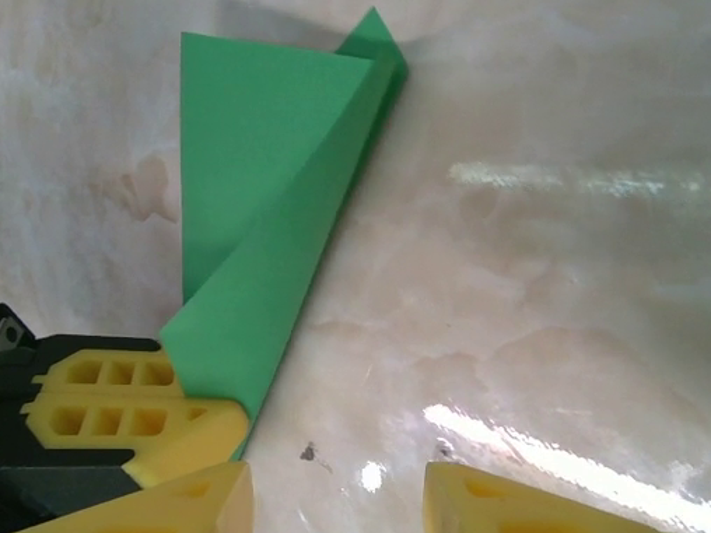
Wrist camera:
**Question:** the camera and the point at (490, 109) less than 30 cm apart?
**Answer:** yes

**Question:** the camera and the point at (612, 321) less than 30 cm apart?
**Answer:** yes

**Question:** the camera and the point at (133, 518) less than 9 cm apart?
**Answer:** yes

